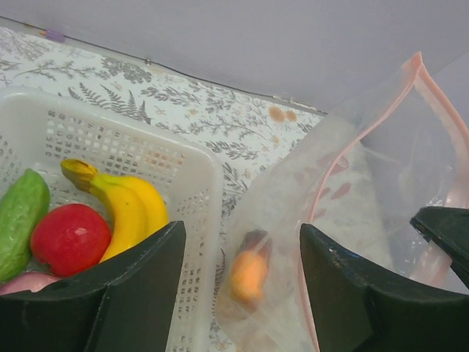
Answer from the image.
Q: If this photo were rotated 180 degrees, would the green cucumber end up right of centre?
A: yes
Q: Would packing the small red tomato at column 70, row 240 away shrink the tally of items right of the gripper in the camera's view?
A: no
